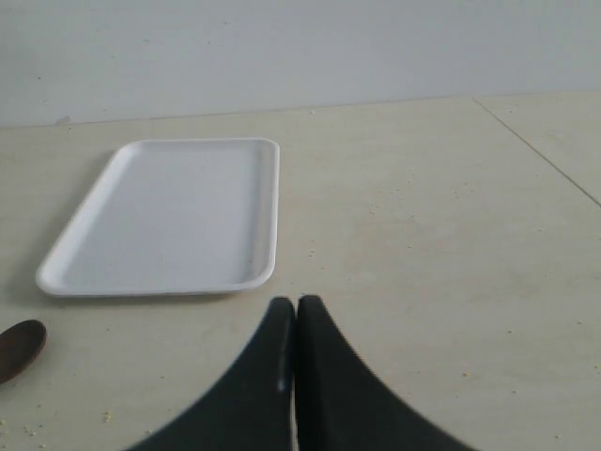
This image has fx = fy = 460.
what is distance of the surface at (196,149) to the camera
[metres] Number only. 0.569
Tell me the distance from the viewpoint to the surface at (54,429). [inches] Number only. 11.1
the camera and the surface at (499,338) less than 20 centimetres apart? no
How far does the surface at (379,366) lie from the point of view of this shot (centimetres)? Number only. 31.4
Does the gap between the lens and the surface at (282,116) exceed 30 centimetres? yes
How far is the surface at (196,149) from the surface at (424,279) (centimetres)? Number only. 32.3
